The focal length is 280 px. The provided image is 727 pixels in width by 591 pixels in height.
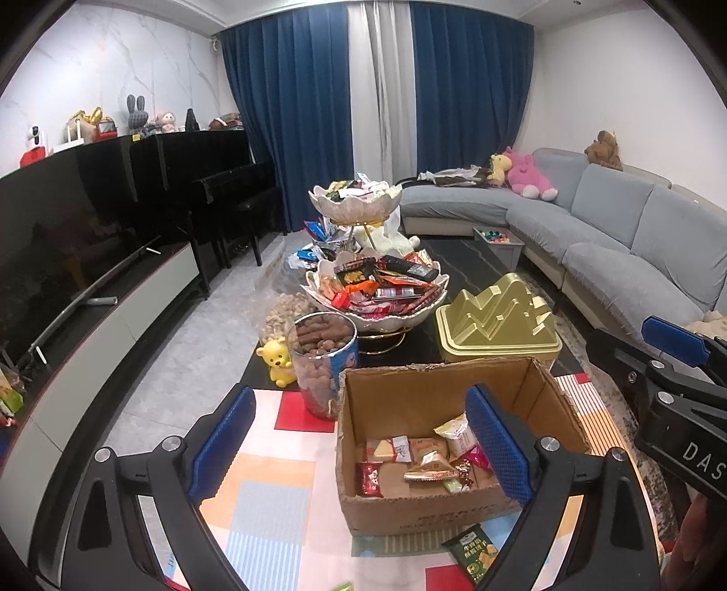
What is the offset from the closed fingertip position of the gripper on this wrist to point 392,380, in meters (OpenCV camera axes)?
(0.035, 0.042, 0.163)

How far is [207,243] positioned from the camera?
65.95 inches

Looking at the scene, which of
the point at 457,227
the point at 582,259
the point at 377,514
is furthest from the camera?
the point at 457,227

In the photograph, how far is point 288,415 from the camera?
1.360 feet

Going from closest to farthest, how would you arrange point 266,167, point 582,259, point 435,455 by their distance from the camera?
1. point 435,455
2. point 582,259
3. point 266,167

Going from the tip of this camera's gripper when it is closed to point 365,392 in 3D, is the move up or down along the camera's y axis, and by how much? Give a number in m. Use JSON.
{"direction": "down", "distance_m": 0.058}

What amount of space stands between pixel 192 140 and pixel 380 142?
154.1cm

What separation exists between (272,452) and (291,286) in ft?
1.06

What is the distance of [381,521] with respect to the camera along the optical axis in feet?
0.65

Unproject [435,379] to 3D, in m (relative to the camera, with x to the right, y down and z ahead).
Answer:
(0.083, 0.078, 0.294)

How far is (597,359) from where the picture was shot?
110 millimetres

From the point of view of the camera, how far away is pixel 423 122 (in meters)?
2.06

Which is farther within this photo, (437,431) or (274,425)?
(274,425)

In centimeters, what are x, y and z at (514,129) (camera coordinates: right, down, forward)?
(148.2, -172.2, 197.7)

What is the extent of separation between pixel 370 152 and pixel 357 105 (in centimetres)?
45.4

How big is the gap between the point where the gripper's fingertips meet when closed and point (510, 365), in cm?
23.6

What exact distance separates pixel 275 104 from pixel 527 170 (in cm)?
227.1

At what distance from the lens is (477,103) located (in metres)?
1.90

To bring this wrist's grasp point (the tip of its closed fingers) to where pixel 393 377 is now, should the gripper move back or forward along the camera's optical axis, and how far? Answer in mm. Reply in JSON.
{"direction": "forward", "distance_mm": 161}

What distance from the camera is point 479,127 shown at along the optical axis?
2.02m

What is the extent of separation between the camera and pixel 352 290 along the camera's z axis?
0.50 meters

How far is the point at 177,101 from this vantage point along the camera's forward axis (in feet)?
4.57

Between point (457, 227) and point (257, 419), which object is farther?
point (457, 227)

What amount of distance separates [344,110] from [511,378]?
8.137 ft

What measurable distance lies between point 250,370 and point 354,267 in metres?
0.30

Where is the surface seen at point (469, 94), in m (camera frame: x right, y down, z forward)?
(0.989, -1.940, 1.838)

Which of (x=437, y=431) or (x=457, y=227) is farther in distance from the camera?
(x=457, y=227)
